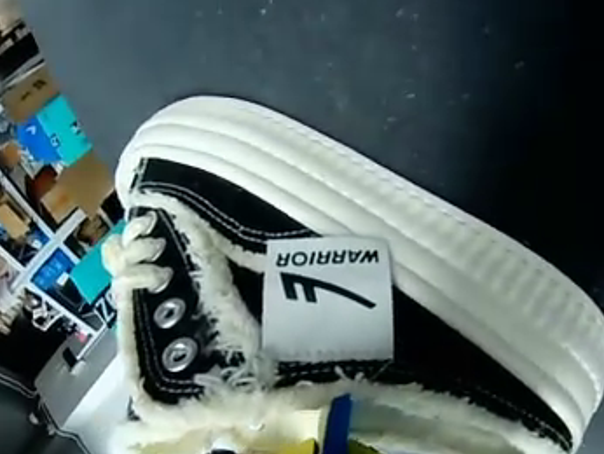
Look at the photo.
Please tell me whether the spot at (46, 397) or the spot at (459, 233) is farther from the camera. Tell me briefly.
=> That's the spot at (46, 397).
Please tell me whether the spot at (37, 412) or the spot at (253, 60) is farther from the camera. Tell me briefly.
=> That's the spot at (37, 412).
Please tell me whether the spot at (95, 360) or the spot at (142, 119) is farther from the camera. Tell me briefly.
=> That's the spot at (95, 360).
Please report the distance between the lens and the spot at (164, 334). Tell me briefly.
=> It's about 4.3 in away.
The spot at (459, 233) from the spot at (142, 119), distance? Tell me briefly.
=> Close to 9.0 in.
